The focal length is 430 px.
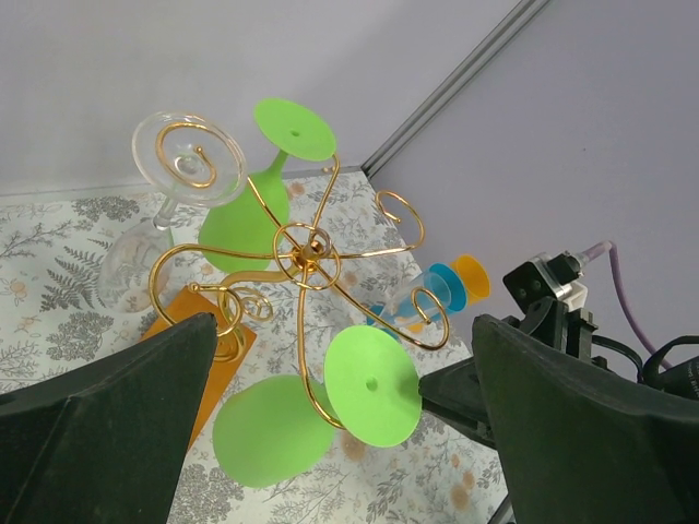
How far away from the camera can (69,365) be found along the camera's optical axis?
0.466 metres

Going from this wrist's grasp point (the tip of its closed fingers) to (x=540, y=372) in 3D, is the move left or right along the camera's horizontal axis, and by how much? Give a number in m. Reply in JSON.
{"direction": "right", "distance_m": 0.047}

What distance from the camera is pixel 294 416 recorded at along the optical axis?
0.962 ft

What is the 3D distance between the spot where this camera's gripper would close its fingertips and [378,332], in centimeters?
13.2

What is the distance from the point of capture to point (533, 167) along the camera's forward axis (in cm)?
78.3

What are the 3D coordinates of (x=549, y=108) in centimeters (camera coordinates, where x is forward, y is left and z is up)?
(74.2, -34.8, 28.0)

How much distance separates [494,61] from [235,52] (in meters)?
0.510

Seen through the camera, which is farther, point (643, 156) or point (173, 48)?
point (643, 156)

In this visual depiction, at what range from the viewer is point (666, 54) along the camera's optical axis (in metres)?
0.624

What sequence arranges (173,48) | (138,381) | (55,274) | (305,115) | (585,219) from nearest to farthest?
(138,381)
(305,115)
(173,48)
(55,274)
(585,219)

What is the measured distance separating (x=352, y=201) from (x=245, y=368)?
1.470ft

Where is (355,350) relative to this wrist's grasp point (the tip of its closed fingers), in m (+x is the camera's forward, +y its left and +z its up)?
(0.113, -0.006, -0.033)

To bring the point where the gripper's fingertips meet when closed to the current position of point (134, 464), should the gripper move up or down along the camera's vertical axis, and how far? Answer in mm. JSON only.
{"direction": "down", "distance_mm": 26}

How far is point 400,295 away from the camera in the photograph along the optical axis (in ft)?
2.321

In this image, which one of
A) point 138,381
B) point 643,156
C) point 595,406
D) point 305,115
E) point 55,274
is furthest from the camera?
point 643,156

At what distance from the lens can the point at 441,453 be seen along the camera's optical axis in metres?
0.718

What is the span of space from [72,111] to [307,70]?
30.0 cm

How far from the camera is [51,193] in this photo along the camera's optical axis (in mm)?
543

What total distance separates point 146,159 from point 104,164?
38.2cm

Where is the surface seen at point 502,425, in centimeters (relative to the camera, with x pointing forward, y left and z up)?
(12.0, -4.3, -4.5)

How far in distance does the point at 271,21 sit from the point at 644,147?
59.3 centimetres

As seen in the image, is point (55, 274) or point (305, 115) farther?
point (55, 274)

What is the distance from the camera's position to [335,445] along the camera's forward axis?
610mm

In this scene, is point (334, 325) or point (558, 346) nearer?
point (558, 346)

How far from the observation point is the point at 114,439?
0.282ft

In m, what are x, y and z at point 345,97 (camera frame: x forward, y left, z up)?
(0.709, 0.011, 0.284)

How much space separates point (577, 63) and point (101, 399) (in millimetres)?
834
